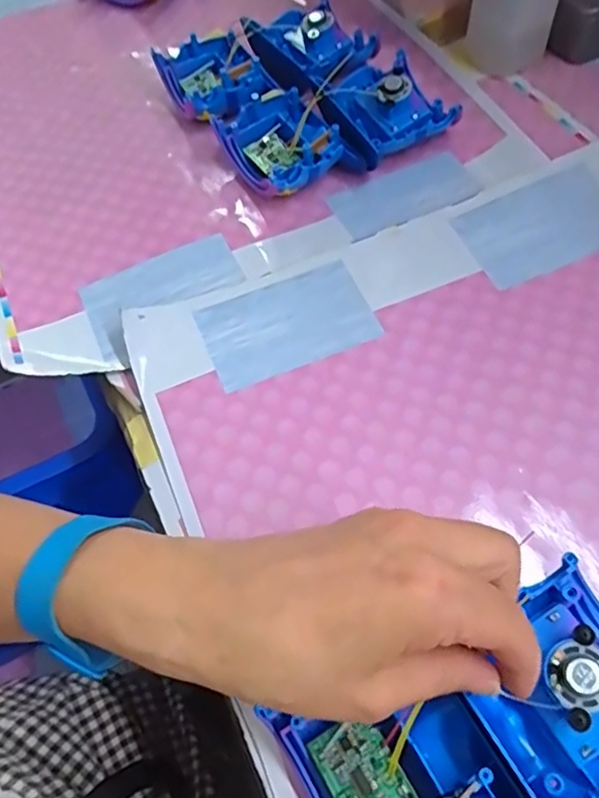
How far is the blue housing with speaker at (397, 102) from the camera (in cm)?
47.5
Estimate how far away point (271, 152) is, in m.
0.444
